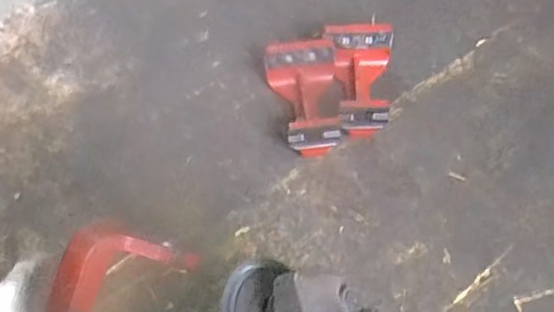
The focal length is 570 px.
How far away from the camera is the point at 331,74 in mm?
902

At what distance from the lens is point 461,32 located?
97.2cm

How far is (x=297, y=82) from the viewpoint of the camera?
0.899 m

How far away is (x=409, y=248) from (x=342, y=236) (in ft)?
0.290

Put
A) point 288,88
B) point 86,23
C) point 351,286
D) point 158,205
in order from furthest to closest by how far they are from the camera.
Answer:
point 86,23 → point 288,88 → point 158,205 → point 351,286

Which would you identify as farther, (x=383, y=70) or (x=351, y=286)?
(x=383, y=70)

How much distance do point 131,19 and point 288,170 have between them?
0.437m

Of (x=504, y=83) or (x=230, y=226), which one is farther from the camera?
(x=504, y=83)

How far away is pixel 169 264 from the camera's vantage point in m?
0.748

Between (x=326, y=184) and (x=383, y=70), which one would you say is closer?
(x=326, y=184)

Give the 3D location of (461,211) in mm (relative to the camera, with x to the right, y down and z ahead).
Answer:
(250, 76, 775)

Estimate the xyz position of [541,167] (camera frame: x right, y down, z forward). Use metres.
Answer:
(0.372, 0.017, 0.805)

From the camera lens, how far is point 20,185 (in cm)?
83.5

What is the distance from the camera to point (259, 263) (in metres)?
0.743

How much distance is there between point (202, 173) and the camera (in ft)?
2.722

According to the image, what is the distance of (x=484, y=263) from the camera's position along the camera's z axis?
2.404 ft

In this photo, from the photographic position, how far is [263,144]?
846 millimetres

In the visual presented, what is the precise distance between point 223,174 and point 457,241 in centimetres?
33.3

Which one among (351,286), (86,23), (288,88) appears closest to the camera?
(351,286)

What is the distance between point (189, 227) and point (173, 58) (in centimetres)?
32.7

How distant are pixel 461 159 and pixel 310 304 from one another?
1.012 feet

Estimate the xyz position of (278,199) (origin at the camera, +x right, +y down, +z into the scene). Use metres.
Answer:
(0.002, 0.061, 0.796)

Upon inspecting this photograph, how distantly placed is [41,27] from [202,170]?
1.446 ft
